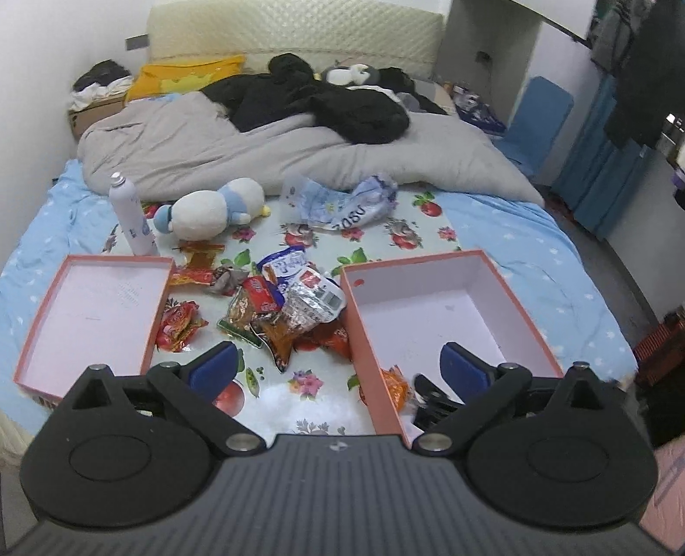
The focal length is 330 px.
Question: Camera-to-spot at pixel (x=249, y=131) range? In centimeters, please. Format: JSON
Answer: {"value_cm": 89.5}

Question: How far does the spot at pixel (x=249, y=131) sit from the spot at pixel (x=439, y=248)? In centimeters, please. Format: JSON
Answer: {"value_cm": 65.5}

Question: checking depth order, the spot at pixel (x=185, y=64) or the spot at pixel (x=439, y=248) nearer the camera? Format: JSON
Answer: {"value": "spot at pixel (x=439, y=248)"}

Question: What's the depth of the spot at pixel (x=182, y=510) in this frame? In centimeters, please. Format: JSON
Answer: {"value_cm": 3.8}

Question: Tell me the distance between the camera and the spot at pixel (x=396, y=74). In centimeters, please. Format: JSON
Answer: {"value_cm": 149.9}

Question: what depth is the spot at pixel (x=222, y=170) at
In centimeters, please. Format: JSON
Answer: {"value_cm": 76.3}

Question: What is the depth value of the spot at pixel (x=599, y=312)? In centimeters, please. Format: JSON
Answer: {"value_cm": 70.4}

